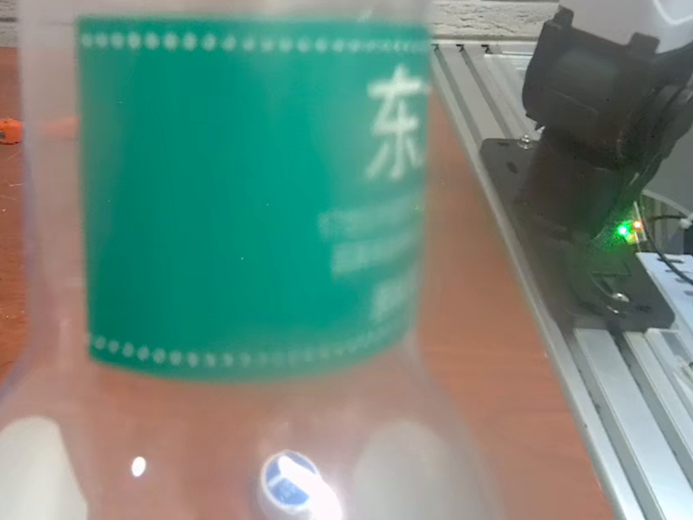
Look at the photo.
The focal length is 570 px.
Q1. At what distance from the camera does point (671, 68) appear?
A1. Point (671, 68) sits about 36.9 centimeters away.

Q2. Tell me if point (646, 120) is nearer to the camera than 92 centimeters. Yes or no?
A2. yes

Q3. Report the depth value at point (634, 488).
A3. 33.9 centimeters or so.

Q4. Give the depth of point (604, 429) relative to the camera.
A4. The camera is 36.2 centimeters from point (604, 429).

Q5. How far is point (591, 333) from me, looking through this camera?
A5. Roughly 40.7 centimeters.

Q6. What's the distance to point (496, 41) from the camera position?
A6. It's 70.6 centimeters away.

